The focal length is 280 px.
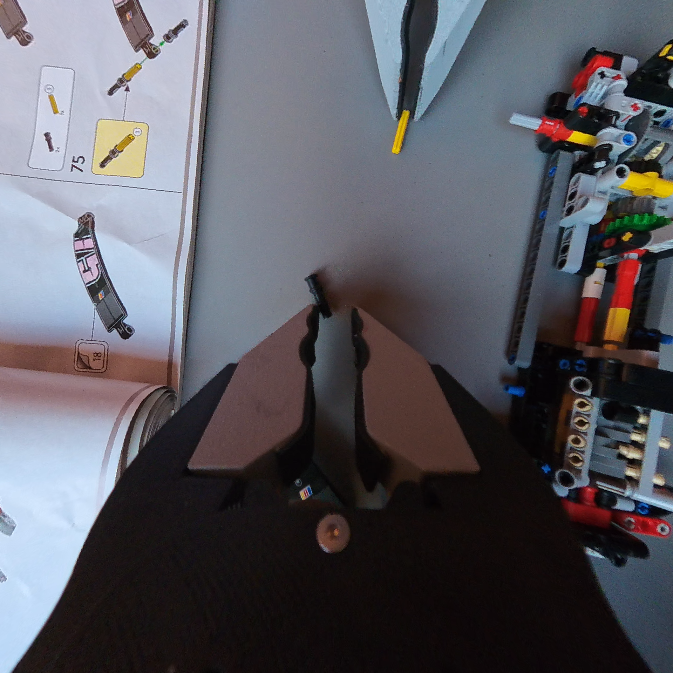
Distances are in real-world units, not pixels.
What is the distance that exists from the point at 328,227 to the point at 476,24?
0.146 meters

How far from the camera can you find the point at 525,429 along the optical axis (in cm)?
14.3

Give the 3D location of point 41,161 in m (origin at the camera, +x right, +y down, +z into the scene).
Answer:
(-0.153, -0.091, 0.146)

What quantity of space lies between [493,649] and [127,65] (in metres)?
0.255

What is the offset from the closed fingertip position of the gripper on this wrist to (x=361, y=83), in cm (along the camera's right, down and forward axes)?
(1.4, -12.7, 0.7)

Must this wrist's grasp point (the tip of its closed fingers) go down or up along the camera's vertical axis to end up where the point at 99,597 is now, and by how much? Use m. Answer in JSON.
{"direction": "down", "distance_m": 0.057}

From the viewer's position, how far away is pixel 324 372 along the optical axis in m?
0.154

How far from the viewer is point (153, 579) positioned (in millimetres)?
44

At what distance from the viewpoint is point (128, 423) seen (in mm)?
114

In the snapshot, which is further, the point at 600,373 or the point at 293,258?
the point at 293,258

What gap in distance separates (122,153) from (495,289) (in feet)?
0.701

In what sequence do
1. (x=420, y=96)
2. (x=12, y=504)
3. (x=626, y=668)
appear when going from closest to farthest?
1. (x=626, y=668)
2. (x=12, y=504)
3. (x=420, y=96)

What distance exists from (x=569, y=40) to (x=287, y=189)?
0.186 meters

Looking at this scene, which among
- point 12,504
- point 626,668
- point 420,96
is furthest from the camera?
point 420,96

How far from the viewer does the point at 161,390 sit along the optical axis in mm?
134

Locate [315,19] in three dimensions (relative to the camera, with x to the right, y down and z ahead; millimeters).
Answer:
(-12, -178, 159)

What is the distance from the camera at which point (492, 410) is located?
0.157m

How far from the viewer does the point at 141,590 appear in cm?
4.3

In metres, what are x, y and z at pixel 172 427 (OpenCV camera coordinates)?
(-0.043, 0.024, 0.073)

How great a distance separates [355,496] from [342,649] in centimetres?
12.3

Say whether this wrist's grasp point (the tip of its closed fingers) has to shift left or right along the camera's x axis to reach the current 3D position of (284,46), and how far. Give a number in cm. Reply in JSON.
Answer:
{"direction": "left", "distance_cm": 2.9}

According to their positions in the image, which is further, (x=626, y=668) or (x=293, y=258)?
(x=293, y=258)

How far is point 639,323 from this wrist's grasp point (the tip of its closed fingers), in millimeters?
165

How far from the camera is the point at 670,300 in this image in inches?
6.36

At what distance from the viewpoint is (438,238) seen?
15.9cm

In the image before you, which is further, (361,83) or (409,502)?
(361,83)

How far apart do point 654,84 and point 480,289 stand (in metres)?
0.121
